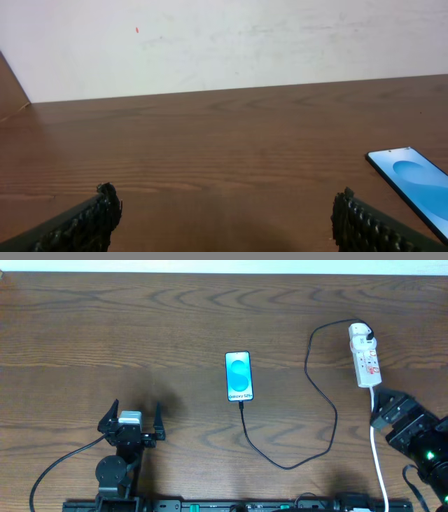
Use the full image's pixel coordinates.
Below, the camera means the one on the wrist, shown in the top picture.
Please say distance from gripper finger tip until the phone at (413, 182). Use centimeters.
about 32 cm
